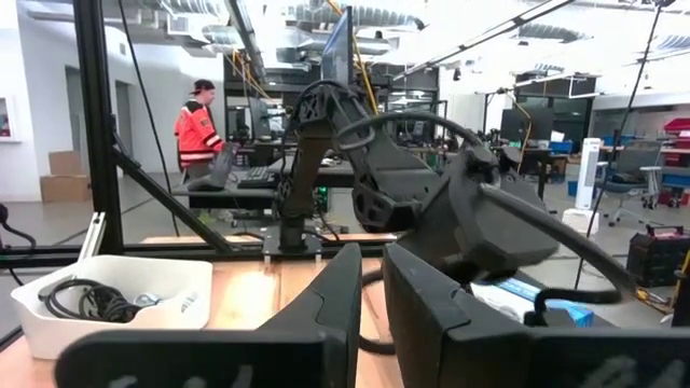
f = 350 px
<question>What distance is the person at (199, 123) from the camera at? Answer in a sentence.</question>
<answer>It's 3.58 m away.</answer>
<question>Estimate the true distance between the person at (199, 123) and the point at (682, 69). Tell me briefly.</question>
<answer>About 6.12 m apart.</answer>
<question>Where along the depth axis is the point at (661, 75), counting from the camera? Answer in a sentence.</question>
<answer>The camera is 4.76 m from the point at (661, 75).</answer>
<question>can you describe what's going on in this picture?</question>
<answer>it's a bright, open workshop or lab with exposed ducts on the ceiling and equipment all around. a black robot arm is mounted at a wooden table, with dark gripper fingers in the foreground. someone in a bright jacket and a dark cap is in the background near a desk.</answer>
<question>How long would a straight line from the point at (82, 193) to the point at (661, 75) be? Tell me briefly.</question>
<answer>About 7.90 m.</answer>
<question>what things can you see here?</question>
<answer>there's a black robot arm, gripper fingers, a white bin with cables in it, a wooden tabletop, a keyboard, a monitor, cardboard boxes and a person.</answer>
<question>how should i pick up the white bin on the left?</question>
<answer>hold it by the rim on opposite sides and keep it level so the stuff inside doesn't spill.</answer>
